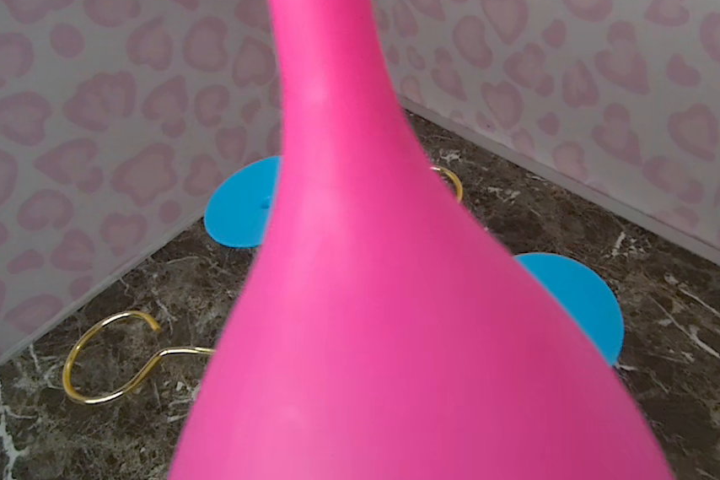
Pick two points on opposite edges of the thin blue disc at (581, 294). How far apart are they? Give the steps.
Actual size ~ 5.6 cm
Edge pixels: (545, 253), (622, 340)
Size in pixels = sqrt((622 - 545)**2 + (340 - 253)**2) = 116 px
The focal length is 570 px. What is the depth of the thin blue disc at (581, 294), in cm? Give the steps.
Depth = focal length * actual size / size in pixels = 570 * 5.6 / 116 = 27.5 cm
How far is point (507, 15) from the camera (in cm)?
71.4
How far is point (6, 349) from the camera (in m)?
0.739
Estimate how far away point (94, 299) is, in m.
0.718
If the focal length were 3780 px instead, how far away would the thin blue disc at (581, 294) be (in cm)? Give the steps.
Depth = focal length * actual size / size in pixels = 3780 * 5.6 / 116 = 182.5 cm
